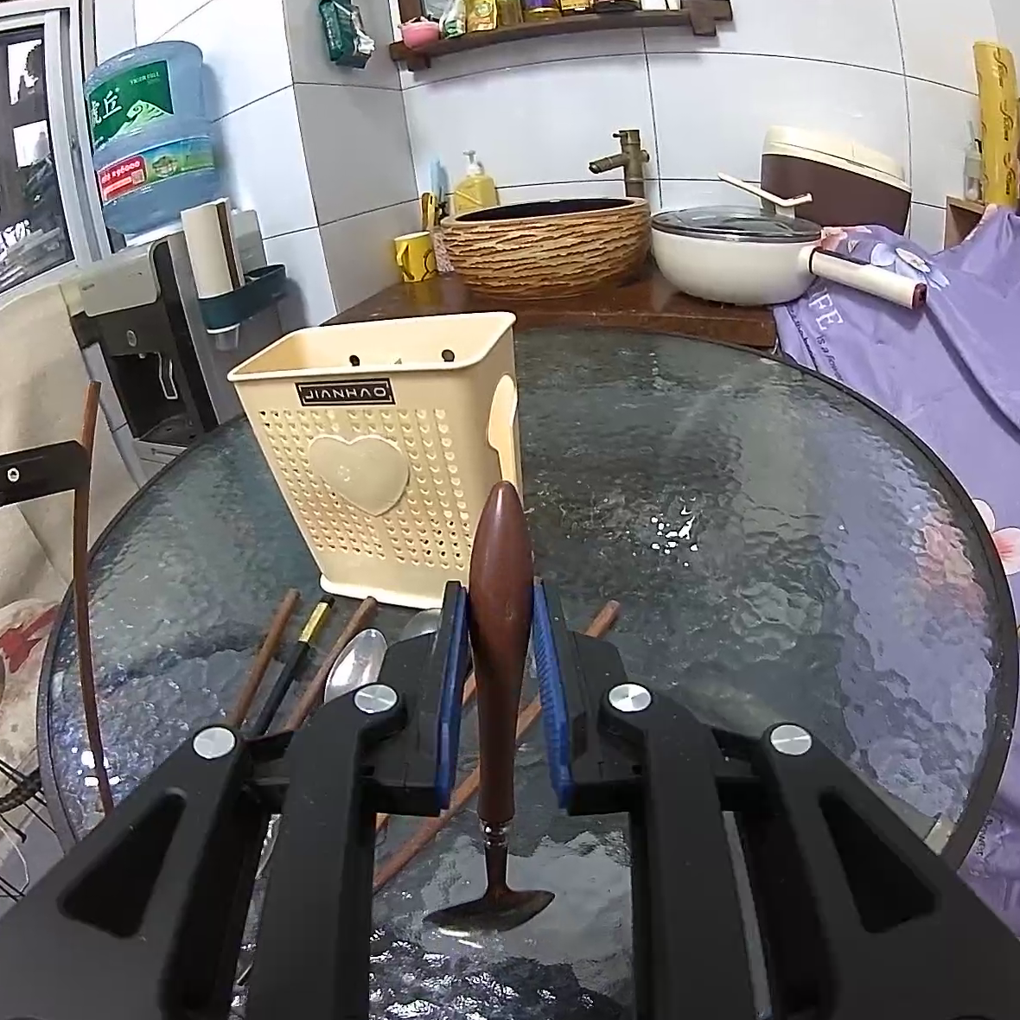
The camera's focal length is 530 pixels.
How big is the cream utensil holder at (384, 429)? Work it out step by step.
Actual span: about 16.9 cm
Edge pixels: (369, 322), (389, 602)
Apparent span = sqrt((389 - 369)^2 + (602 - 322)^2) = 281 px
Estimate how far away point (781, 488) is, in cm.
36.0
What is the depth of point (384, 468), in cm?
25.7
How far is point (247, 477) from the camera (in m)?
0.485
